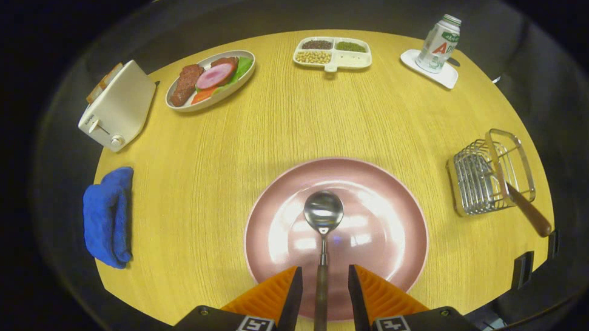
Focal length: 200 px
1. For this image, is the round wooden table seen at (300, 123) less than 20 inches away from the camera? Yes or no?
yes
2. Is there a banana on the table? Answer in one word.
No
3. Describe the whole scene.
A light wooden table is seen from above, with a spoon resting on a large pink plate near the gripper's orange and black fingers. Around the table are a white toaster, a folded blue cloth, a dish of food, a divided tray, a can on a white coaster and a wire rack. The area around the table is dark.
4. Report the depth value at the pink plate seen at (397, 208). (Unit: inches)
roughly 7.5 inches
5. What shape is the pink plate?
The pink plate is round.
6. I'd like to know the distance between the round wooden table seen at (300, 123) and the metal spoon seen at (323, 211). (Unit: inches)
roughly 6.1 inches
